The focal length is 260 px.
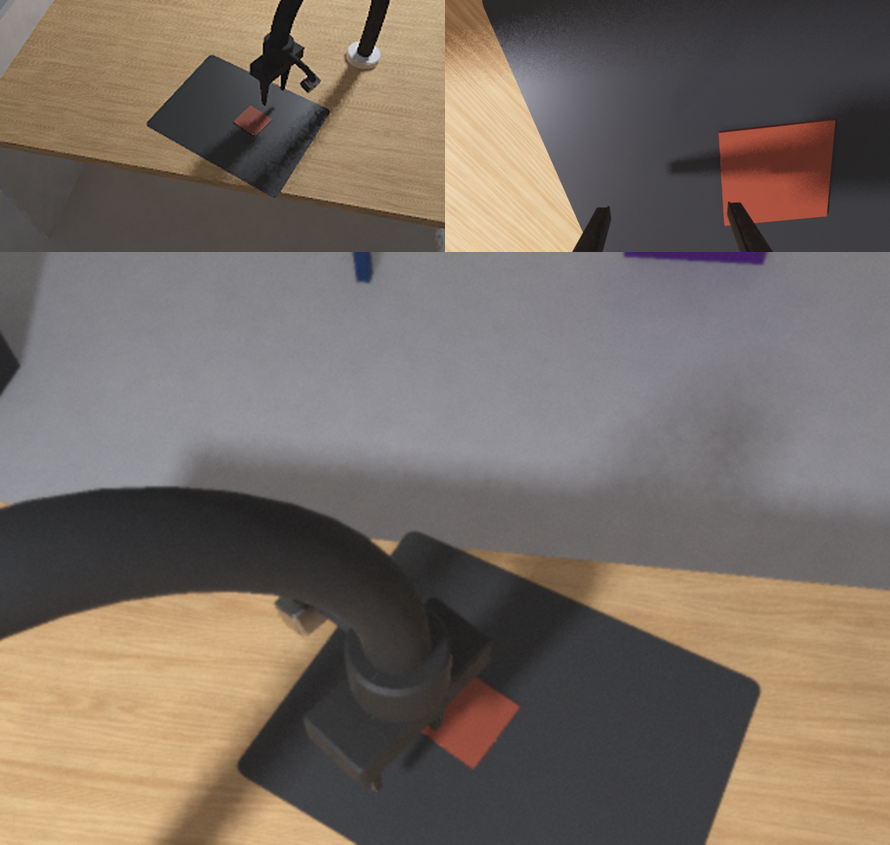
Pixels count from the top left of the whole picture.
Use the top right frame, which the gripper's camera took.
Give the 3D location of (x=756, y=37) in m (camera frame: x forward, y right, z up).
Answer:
(0.143, 0.049, 0.049)

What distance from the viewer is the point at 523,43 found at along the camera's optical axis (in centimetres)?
14.4

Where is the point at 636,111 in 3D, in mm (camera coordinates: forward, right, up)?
(156, -18, 9)

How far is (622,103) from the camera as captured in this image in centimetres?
15.5

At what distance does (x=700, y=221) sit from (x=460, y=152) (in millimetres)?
164

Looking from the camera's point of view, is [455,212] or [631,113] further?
[455,212]

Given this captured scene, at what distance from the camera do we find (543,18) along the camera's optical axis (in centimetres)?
14.0

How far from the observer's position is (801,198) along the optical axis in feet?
0.565

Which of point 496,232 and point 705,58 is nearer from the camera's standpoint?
point 705,58

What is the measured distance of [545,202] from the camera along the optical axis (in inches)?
7.01

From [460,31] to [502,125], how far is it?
0.056 m

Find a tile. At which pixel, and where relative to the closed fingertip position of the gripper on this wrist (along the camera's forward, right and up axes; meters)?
[777,170], offset (0.030, 0.070, 0.016)

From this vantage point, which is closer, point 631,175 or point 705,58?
point 705,58

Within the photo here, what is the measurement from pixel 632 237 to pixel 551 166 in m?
0.076

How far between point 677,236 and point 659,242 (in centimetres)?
1.4

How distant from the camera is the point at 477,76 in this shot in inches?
5.94

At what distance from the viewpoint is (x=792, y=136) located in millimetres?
158

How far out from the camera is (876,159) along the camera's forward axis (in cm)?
16.6
